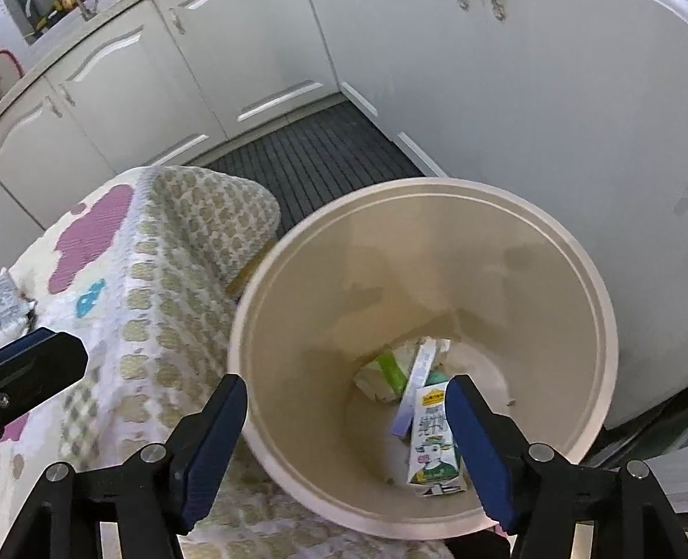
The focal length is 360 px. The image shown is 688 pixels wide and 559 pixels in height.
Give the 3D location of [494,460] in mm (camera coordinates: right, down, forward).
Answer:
(36, 43, 73)

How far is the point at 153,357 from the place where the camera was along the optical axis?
0.605ft

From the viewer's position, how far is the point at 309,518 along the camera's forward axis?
0.611 ft

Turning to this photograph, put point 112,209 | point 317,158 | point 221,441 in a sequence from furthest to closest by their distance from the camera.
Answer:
1. point 317,158
2. point 112,209
3. point 221,441

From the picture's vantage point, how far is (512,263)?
11.30 inches

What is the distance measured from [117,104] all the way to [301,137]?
694 mm

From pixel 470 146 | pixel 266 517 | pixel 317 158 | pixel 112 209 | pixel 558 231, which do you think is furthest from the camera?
pixel 317 158

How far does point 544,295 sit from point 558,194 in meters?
0.203

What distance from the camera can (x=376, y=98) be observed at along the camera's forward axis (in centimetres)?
91.8

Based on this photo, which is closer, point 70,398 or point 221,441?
point 221,441

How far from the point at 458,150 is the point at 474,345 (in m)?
0.379

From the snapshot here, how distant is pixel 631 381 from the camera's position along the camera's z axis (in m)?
0.346

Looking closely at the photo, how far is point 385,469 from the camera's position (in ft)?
1.216

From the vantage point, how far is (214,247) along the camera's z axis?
16.74 inches

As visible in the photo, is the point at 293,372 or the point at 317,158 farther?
the point at 317,158

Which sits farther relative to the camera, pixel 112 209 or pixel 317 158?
pixel 317 158

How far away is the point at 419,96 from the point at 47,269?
0.703m

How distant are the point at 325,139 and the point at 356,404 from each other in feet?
3.172

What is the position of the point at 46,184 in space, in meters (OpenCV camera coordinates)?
(-1.191, -0.392, 1.023)

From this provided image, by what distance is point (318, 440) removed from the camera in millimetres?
294

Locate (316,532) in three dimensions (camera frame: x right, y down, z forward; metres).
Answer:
(-0.016, 0.150, 0.174)

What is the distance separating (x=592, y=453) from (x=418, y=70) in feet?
2.438

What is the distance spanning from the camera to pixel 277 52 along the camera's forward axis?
1058 mm
